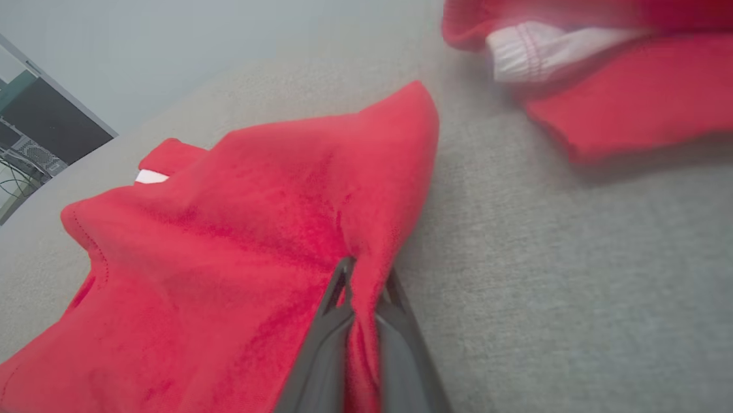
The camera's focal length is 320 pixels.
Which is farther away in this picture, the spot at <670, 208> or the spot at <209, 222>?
The spot at <209, 222>.

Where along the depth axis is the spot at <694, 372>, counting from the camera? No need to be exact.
~8 cm.

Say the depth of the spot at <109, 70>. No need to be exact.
~76 cm.

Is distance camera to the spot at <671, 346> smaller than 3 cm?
No.

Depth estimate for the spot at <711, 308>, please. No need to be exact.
~8 cm.

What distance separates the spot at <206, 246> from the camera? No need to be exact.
~15 cm.

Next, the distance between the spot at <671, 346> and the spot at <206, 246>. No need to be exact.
~17 cm.

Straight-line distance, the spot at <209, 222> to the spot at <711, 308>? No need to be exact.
~18 cm.

